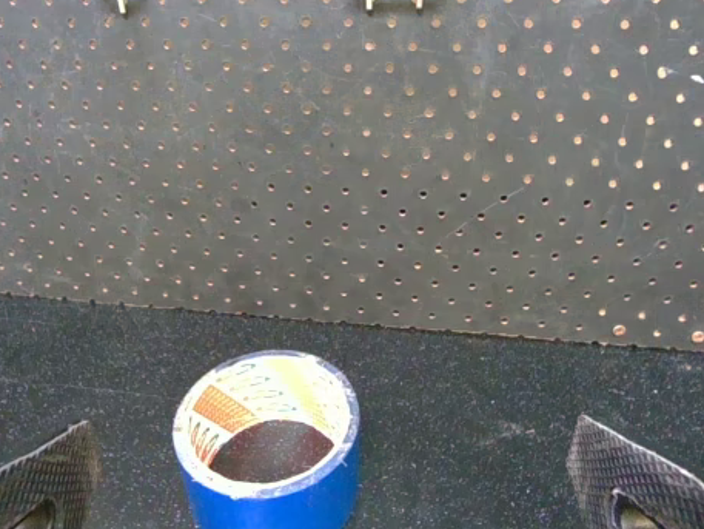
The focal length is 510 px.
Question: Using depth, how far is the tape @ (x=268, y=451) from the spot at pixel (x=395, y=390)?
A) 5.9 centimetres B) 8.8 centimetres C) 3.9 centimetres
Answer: B

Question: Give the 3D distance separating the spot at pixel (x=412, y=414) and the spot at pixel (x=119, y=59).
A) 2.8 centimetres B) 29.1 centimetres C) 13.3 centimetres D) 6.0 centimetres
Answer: B

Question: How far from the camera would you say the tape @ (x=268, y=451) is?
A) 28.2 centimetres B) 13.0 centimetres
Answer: A

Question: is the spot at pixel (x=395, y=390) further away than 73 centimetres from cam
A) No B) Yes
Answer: A

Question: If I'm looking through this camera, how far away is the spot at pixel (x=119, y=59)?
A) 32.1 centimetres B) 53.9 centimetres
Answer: A

